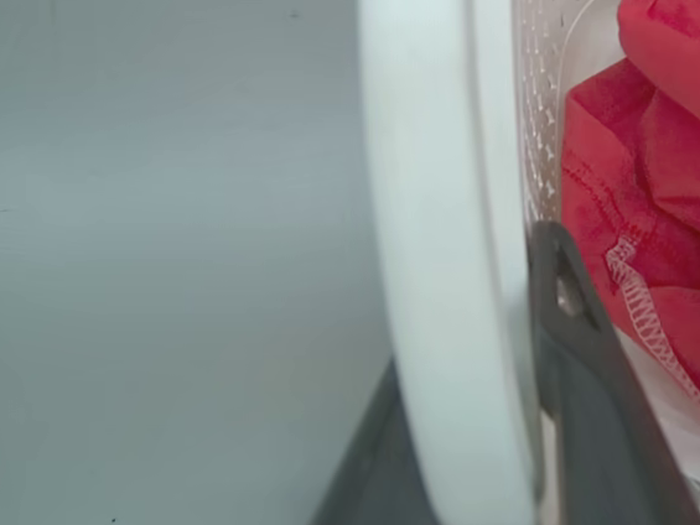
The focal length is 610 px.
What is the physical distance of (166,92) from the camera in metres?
0.364

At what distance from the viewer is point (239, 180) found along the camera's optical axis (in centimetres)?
34.4

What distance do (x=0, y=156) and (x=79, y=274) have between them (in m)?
0.081

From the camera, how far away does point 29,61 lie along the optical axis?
1.243ft

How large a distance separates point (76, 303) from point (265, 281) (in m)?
0.106

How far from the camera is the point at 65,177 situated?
37.2 cm

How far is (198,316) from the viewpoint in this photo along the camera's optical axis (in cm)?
35.3

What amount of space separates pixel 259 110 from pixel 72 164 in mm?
110

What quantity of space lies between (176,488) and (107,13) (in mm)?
264

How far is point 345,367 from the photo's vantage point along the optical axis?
0.340m

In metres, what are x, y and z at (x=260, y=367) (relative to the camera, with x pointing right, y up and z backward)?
(-0.044, -0.055, -0.343)

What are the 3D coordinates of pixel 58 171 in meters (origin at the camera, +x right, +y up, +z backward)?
(-0.156, 0.051, -0.373)

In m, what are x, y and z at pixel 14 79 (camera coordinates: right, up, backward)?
(-0.184, 0.103, -0.380)

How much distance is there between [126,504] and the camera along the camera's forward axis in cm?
35.5

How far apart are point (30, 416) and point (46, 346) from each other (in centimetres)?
3.8

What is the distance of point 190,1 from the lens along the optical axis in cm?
36.3

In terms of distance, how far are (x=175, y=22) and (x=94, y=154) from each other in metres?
0.086

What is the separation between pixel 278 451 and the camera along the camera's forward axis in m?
0.343
